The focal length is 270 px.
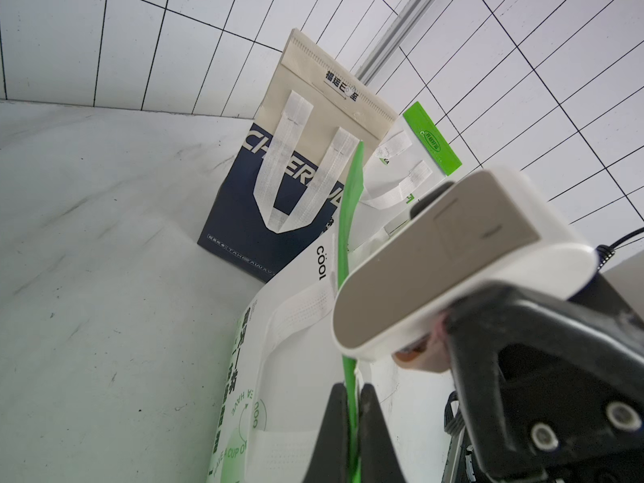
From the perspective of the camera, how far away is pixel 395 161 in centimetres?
42.9

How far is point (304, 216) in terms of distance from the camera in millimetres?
310

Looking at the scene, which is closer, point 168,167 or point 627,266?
point 627,266

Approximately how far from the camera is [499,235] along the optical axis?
5.2 cm

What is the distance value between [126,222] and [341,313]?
33.9 centimetres

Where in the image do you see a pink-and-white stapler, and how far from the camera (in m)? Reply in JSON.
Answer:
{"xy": [443, 259], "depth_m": 0.061}

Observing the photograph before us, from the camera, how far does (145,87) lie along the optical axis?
420 mm

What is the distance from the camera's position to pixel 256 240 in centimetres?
34.8

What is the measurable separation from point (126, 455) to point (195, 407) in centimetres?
5.7

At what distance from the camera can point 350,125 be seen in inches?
10.74

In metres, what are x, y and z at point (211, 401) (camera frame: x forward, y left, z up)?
(0.298, 0.114, -0.158)

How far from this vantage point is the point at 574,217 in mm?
504

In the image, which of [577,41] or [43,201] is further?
[577,41]

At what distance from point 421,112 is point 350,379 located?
0.423m

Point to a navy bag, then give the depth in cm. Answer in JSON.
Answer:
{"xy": [258, 209], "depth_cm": 32.0}

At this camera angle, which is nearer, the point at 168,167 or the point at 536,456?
the point at 536,456

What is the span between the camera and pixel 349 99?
25.8 centimetres

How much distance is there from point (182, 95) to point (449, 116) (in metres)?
0.535

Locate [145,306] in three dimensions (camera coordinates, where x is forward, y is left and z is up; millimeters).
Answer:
(304, 182, -64)
